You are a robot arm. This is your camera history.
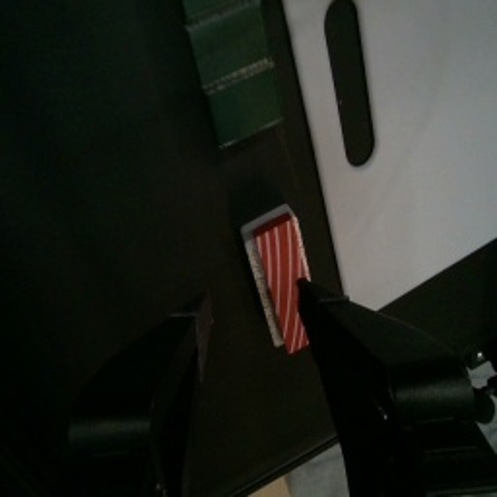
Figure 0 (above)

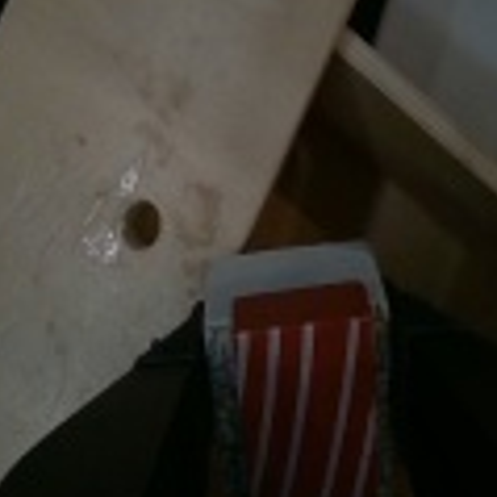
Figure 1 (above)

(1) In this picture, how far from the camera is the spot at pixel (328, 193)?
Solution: 25.9 cm
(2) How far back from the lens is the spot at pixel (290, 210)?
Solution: 26.1 cm
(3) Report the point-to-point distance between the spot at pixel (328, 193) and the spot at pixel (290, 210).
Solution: 1.6 cm
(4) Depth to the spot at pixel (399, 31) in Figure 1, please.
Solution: 25.2 cm
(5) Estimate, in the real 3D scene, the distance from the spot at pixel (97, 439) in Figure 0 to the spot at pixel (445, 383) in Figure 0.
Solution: 8.2 cm
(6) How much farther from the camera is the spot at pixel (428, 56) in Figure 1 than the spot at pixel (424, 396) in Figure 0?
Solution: 17.9 cm
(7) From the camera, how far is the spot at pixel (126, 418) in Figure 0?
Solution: 6.9 cm
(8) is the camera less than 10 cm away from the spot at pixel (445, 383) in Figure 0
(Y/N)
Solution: Y
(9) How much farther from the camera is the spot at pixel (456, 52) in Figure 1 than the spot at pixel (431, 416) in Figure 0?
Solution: 17.5 cm
